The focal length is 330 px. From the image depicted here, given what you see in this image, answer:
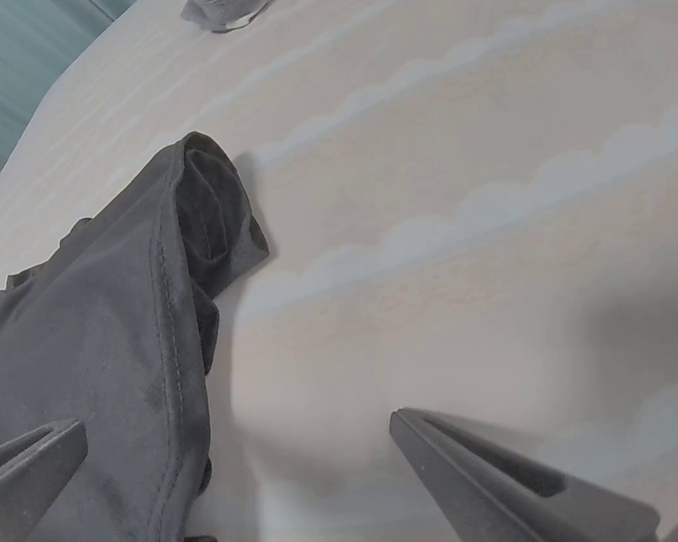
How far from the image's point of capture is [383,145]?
0.136m

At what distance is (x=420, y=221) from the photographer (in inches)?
4.64

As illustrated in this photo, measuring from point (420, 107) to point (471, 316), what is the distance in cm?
8.8

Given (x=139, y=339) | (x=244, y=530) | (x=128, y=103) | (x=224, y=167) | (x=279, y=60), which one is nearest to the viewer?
(x=244, y=530)

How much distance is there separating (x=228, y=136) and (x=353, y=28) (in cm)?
10.1

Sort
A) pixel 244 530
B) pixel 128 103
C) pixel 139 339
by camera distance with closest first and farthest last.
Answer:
pixel 244 530 < pixel 139 339 < pixel 128 103

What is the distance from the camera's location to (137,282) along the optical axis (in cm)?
11.8

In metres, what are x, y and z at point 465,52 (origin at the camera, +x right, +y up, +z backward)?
(0.063, 0.096, -0.138)

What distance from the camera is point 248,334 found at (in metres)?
0.125

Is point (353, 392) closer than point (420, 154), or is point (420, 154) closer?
point (353, 392)

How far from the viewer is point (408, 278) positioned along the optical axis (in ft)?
0.367

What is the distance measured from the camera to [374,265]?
0.118 m

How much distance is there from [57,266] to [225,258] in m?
0.133

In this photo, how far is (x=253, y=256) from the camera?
5.25 inches

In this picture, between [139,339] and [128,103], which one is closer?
[139,339]

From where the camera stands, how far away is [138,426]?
0.105 m

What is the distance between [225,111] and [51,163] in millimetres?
386

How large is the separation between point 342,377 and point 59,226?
0.310m

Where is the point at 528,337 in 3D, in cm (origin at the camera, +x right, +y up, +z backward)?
(5.4, -1.8, -9.2)

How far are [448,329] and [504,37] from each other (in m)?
0.132

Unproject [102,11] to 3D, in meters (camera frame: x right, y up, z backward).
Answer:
(-0.980, 1.216, -1.004)

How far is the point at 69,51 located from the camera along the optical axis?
1.103 m

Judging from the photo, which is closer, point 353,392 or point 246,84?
point 353,392
